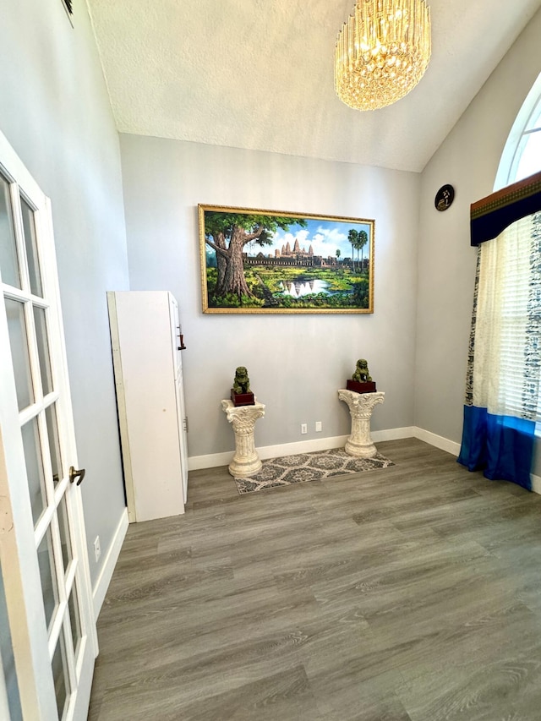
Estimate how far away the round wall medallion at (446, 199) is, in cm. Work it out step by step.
Endpoints: (449, 184), (439, 212)
Actual span ≈ 31.7 cm
Span in the image = √((449 - 439)² + (212 - 184)²) = 30 px
Focal length ≈ 280 px
Distance = focal length × actual span / span in the image = 280 × 31.7 / 30 = 295.9 cm
